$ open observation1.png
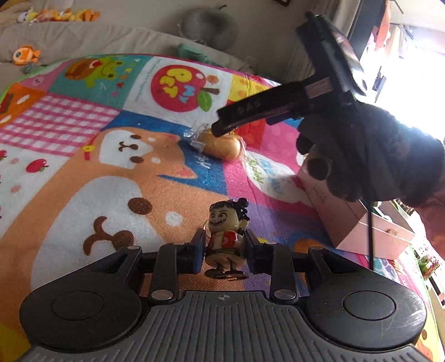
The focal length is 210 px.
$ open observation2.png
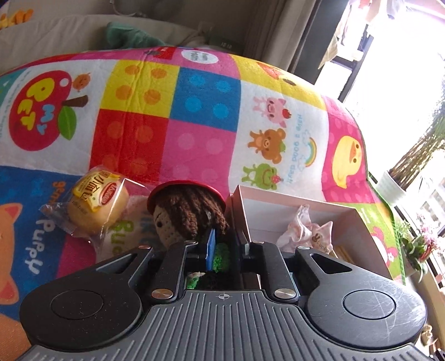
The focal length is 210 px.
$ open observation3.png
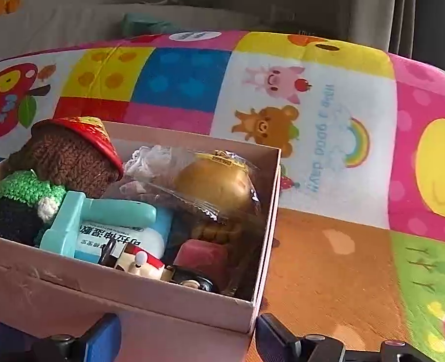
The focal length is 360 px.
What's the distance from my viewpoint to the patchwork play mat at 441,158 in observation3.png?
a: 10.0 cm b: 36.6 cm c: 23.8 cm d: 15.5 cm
b
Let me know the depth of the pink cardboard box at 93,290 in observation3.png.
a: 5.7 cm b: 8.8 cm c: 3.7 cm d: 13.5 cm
d
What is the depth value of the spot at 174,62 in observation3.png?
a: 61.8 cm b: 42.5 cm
b
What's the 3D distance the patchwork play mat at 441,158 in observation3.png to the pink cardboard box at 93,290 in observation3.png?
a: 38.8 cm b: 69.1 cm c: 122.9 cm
a
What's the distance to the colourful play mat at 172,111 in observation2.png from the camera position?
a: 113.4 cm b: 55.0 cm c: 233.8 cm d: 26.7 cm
d
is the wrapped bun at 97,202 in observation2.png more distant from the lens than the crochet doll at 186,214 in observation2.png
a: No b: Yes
b
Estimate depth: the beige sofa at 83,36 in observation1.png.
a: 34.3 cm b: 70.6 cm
b
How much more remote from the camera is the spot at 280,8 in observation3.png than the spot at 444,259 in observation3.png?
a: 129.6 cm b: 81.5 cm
b
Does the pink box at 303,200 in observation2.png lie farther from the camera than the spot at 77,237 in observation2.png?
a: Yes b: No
a
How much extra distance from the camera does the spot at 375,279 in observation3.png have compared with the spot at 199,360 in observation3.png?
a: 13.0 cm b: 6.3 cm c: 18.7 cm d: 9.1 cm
a
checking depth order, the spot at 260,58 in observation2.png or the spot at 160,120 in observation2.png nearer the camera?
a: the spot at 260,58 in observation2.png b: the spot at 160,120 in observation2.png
b
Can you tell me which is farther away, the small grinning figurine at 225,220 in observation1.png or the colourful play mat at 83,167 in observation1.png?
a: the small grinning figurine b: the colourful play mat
b
